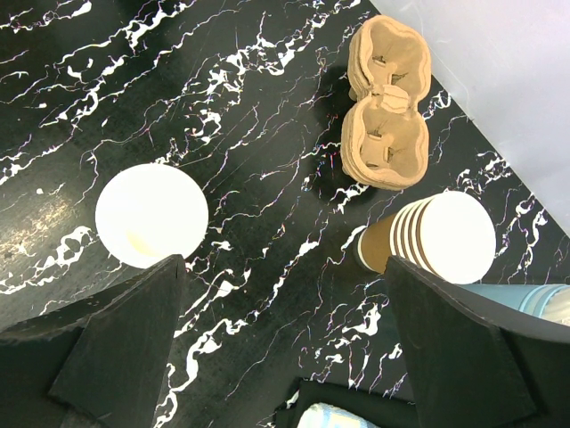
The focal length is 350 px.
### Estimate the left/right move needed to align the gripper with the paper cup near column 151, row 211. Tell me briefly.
0.114 m to the left, approximately.

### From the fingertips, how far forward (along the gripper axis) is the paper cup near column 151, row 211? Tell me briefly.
Still 0.113 m.

